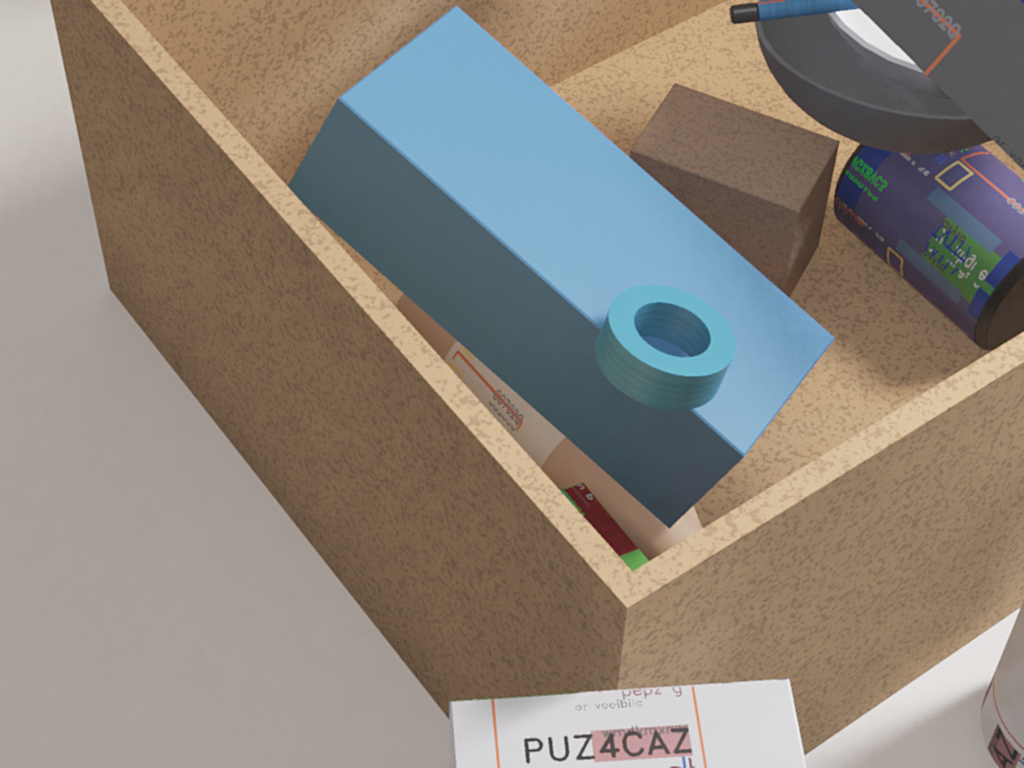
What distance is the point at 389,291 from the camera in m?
1.005

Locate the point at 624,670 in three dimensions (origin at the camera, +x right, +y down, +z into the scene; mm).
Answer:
(38, 96, 669)

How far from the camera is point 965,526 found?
2.562 ft

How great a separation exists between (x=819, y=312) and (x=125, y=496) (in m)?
0.352

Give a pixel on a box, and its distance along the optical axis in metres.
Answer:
[743, 177], 0.953 metres

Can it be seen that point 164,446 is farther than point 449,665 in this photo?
Yes

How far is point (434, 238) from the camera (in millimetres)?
833

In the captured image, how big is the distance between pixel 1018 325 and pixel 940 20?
19.5 centimetres

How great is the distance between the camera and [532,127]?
857mm

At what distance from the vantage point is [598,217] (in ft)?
2.773

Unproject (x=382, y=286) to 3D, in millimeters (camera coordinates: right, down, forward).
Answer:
(-65, -49, 1007)

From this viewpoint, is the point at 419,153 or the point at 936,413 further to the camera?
the point at 419,153

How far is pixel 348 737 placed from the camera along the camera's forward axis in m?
0.852

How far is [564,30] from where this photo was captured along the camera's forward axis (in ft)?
3.528

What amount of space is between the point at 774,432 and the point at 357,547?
0.221 metres

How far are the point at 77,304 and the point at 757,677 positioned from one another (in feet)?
1.390

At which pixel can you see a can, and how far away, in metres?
(944, 231), 0.954 metres

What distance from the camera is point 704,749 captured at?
65.2 cm

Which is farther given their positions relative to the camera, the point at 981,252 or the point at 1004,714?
the point at 981,252
